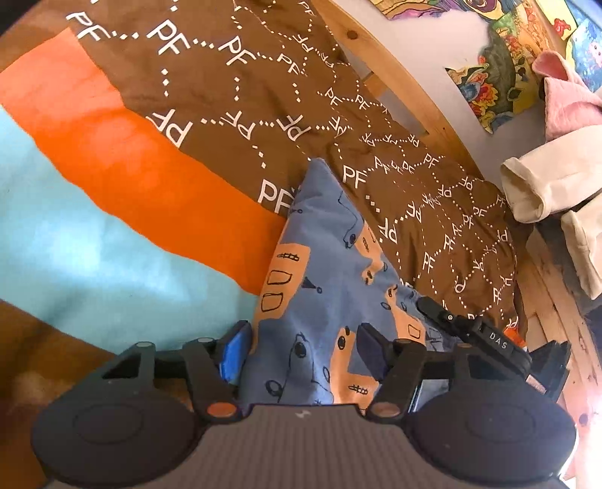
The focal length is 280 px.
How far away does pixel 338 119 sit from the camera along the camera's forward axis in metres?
0.316

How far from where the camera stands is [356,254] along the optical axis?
0.735 ft

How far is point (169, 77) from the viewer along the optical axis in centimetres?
15.2

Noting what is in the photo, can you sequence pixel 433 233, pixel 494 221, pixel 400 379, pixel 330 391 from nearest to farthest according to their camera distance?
1. pixel 400 379
2. pixel 330 391
3. pixel 433 233
4. pixel 494 221

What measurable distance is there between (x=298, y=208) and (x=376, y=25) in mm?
505

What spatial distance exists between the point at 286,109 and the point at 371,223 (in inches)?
6.09

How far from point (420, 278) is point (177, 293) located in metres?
0.302

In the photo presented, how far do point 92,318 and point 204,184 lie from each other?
0.114m

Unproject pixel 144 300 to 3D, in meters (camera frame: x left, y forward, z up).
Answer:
(0.074, 0.113, -0.019)

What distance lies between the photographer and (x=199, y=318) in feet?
0.425

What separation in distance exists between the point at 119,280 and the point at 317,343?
11.2cm

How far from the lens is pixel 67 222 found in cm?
8.5

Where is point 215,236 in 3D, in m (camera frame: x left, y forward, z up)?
(0.054, 0.166, 0.014)

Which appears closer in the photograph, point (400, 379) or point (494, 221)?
point (400, 379)

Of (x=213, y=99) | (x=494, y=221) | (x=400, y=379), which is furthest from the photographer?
(x=494, y=221)

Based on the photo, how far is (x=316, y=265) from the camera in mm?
176

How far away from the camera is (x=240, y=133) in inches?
8.26

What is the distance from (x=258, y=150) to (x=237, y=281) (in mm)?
120

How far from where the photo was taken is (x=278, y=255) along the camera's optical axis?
0.177 meters

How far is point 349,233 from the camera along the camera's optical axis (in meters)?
0.222

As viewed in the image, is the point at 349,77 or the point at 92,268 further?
the point at 349,77

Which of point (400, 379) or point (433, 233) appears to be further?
point (433, 233)

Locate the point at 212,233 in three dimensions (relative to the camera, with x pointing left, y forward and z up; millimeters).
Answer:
(56, 164, 16)
